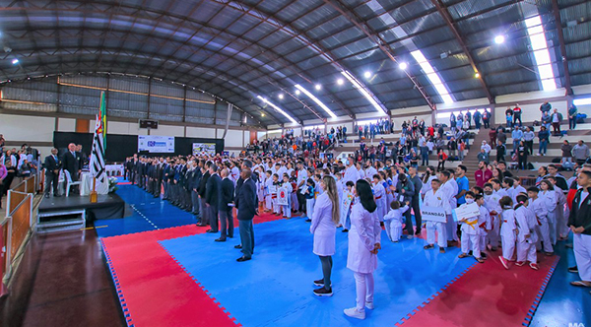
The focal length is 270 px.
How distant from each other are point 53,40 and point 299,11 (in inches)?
760

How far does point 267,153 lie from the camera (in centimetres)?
2992

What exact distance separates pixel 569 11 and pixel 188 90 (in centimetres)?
3531

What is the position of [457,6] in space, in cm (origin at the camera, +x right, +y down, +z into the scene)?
(901, -873, 1483)

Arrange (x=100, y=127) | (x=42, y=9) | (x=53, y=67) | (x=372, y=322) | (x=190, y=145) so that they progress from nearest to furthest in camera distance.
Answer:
(x=372, y=322), (x=100, y=127), (x=42, y=9), (x=53, y=67), (x=190, y=145)

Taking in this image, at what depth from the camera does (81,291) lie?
13.9 ft

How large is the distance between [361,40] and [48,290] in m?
20.5

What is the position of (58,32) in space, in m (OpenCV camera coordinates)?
(-17.41, -9.59, 19.61)

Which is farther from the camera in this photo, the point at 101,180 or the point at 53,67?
the point at 53,67

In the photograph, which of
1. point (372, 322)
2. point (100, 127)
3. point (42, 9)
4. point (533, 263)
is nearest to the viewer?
point (372, 322)

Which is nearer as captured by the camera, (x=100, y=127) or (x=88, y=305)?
(x=88, y=305)

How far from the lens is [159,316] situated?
11.7 ft

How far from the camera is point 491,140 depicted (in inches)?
659

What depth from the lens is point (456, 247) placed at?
650 cm

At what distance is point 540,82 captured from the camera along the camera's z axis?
1873 cm

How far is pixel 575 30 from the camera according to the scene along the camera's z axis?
1482 centimetres

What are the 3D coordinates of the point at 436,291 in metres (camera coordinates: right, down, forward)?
(2.30, 2.07, 4.34)

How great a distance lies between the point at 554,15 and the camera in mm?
13828

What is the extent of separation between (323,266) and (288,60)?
75.7 ft

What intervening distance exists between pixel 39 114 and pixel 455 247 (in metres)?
36.3

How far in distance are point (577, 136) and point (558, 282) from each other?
16701 mm

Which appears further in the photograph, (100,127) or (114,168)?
(114,168)

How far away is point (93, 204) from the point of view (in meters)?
8.20
